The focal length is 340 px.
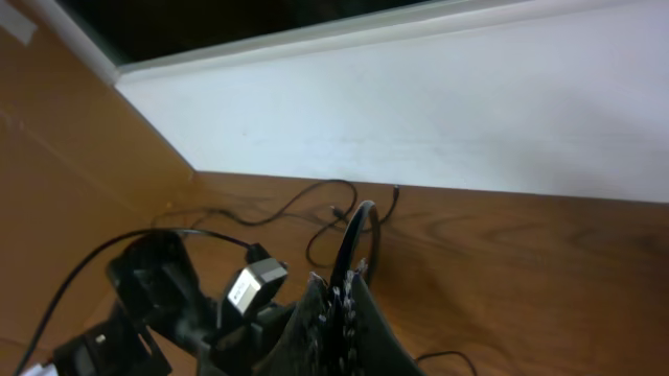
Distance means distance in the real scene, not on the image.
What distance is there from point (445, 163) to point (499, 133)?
0.13 metres

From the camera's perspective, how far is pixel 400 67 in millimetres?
541

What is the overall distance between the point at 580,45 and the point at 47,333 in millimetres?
1208

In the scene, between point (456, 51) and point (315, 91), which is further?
point (315, 91)

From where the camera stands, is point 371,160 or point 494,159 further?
point 371,160

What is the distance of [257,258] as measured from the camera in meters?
0.31

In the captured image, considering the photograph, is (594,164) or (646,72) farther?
(594,164)

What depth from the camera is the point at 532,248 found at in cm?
58.7

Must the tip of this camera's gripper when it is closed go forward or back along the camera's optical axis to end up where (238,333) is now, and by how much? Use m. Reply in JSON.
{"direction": "forward", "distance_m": 0.205}

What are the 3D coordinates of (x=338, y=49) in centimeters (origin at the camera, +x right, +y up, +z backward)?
(1.1, 22.5, -55.6)

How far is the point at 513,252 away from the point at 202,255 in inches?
28.13

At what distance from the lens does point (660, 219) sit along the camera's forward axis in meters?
0.54

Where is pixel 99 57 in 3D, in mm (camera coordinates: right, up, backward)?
(-598, 332, -867)

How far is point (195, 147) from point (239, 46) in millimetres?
446

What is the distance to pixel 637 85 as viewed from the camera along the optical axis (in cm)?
43.5

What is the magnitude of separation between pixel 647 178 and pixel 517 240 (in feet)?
0.70

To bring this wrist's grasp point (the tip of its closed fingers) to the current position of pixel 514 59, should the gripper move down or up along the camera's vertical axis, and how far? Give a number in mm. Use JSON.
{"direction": "up", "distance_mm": 212}

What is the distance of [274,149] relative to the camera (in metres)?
0.86

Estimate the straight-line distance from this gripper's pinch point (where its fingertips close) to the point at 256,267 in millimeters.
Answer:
214

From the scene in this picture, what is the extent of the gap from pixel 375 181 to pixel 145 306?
58.1 cm

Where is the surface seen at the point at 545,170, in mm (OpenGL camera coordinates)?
(379, 28, -597)

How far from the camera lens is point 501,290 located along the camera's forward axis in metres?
0.56

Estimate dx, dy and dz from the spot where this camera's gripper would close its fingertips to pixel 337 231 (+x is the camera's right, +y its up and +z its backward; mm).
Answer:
(13, -67, -671)

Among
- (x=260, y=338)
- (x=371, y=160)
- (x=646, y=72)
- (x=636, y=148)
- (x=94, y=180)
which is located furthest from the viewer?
(x=94, y=180)

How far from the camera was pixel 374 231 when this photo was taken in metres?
0.71

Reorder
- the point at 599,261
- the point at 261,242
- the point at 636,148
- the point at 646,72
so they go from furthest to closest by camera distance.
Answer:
the point at 261,242 → the point at 599,261 → the point at 636,148 → the point at 646,72

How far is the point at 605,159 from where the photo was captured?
21.02 inches
